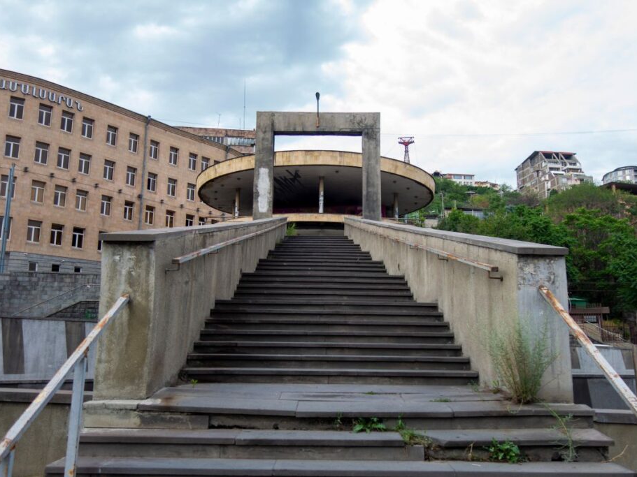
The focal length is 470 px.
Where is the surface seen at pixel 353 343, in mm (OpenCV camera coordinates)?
(441, 1317, 5880)

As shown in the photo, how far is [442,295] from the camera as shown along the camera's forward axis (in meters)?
6.70

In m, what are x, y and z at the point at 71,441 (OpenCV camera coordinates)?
(-1.56, 1.28, 3.01)

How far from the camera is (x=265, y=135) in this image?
638 inches

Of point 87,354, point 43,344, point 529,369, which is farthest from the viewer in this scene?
point 43,344

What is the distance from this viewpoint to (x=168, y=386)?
4.69m

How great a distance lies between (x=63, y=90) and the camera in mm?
33634

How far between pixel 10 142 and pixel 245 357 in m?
33.2

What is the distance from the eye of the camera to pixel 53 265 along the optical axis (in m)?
32.2

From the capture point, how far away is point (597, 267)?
42.6 meters

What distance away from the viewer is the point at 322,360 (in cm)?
549

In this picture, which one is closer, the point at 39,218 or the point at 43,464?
the point at 43,464

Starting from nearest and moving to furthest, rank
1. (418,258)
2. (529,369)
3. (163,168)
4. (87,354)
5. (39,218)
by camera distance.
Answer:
1. (87,354)
2. (529,369)
3. (418,258)
4. (39,218)
5. (163,168)

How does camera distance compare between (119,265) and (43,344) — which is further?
(43,344)

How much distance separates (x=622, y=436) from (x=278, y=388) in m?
3.35

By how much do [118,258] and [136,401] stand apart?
1259 millimetres

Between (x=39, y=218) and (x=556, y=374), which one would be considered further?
(x=39, y=218)

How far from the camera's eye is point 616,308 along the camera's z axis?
39.0 meters

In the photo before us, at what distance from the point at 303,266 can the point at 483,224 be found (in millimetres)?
39546

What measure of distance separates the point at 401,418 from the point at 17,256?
32.8m

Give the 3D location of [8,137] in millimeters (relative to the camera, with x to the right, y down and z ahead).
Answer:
(-20320, -6597, 31344)

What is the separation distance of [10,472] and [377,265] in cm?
891

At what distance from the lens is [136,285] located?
4.24m
